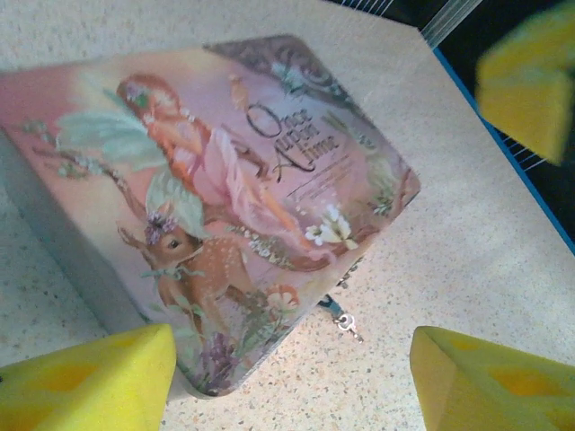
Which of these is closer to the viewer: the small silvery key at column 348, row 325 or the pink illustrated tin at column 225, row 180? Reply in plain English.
Comparing the small silvery key at column 348, row 325 and the pink illustrated tin at column 225, row 180, the smaller distance from the camera belongs to the pink illustrated tin.
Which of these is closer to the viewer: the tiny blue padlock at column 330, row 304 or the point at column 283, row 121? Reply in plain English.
Comparing the tiny blue padlock at column 330, row 304 and the point at column 283, row 121, the smaller distance from the camera belongs to the point at column 283, row 121.
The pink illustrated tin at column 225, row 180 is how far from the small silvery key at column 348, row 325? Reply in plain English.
The vector from the small silvery key at column 348, row 325 to the pink illustrated tin at column 225, row 180 has a length of 17.4 cm.
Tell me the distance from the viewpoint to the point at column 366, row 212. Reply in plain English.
The point at column 366, row 212 sits 24.3 cm from the camera.
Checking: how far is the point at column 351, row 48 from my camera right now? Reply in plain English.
The distance between the lens and the point at column 351, row 48 is 55.2 cm.
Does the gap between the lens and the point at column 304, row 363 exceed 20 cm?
Yes.
